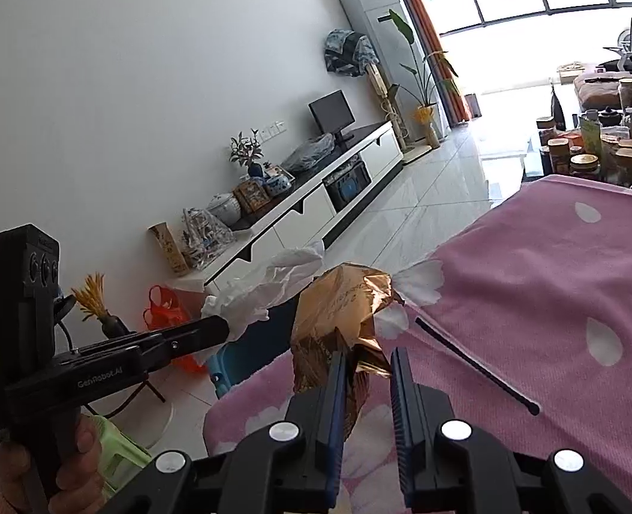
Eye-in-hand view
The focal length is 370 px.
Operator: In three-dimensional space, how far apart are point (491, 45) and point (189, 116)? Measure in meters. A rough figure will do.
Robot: 3.9 metres
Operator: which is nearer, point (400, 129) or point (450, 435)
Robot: Point (450, 435)
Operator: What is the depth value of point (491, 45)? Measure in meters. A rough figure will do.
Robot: 3.7 metres
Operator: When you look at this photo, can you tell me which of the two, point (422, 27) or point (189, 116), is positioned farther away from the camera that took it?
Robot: Point (422, 27)
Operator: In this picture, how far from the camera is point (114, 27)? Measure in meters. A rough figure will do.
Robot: 1.5 metres
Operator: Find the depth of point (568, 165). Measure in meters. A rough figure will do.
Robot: 0.8 metres
